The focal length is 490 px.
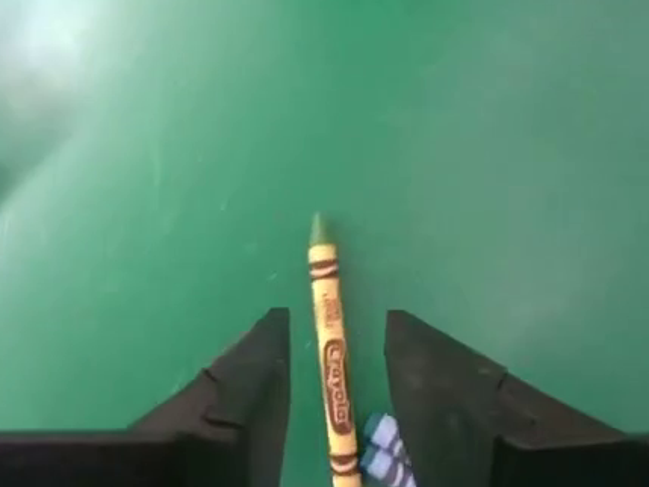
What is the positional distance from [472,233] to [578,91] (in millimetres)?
59

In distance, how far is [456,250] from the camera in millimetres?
163

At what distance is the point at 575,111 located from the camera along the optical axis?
0.544ft

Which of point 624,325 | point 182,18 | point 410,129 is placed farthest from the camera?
point 182,18

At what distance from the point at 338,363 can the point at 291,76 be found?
10.6cm

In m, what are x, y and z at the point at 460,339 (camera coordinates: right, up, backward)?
(0.043, -0.030, -0.158)

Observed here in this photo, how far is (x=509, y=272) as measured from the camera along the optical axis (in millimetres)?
159

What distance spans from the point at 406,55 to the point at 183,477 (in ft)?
0.56

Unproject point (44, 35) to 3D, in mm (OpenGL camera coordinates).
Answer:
(-122, 90, -204)

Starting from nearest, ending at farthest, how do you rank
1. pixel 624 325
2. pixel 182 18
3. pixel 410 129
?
pixel 624 325, pixel 410 129, pixel 182 18

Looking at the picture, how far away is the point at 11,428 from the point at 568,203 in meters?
0.21

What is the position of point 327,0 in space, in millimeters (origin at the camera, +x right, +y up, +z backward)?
(1, 93, -187)

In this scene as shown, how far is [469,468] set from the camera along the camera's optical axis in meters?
0.07

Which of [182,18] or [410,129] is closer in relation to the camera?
[410,129]

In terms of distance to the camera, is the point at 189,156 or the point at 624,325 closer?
the point at 624,325

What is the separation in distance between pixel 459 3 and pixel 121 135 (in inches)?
5.36

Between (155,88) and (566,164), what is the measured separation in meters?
0.15

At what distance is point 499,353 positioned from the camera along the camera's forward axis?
0.510 ft

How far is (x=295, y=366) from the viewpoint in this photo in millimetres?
163

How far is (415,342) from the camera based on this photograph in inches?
3.45

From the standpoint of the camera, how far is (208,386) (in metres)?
0.07

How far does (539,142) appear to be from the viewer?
0.17 meters
